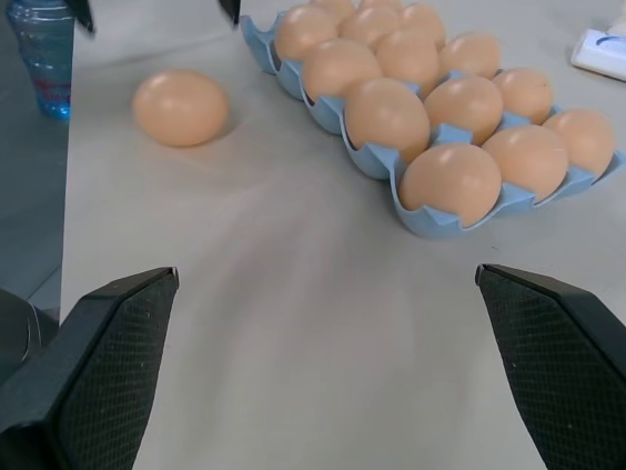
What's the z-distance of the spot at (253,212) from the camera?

approximately 0.222m

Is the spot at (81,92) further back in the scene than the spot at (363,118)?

yes

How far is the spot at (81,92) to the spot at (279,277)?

approximately 0.190m

